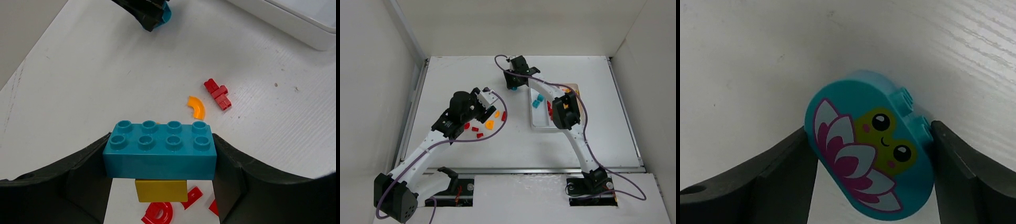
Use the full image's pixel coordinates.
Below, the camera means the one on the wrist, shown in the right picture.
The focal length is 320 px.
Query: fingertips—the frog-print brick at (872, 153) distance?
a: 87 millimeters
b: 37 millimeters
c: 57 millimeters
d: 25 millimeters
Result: d
